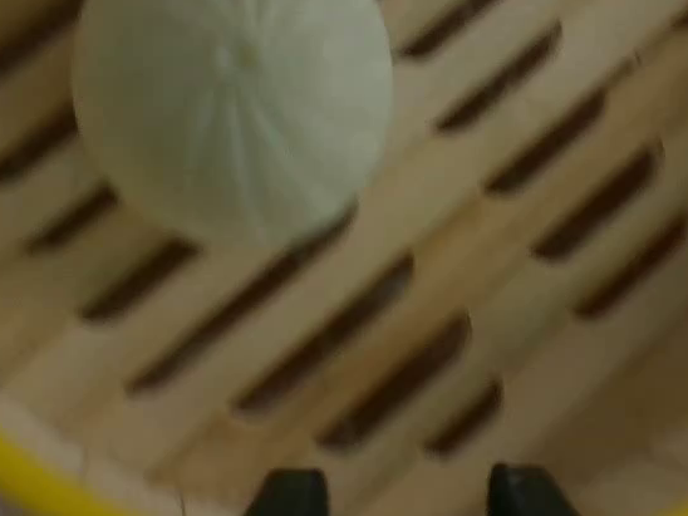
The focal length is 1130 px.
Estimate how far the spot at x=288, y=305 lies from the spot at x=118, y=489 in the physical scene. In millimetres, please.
I'd say 47 millimetres.
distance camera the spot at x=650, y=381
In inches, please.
Around 8.2 inches.
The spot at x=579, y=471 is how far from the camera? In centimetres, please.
I'd estimate 20.1 centimetres.
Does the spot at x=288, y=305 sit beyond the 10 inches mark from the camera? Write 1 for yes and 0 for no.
0
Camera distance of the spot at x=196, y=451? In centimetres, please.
Depth: 20.1 centimetres.
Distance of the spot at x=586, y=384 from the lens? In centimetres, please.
Approximately 21.1 centimetres.
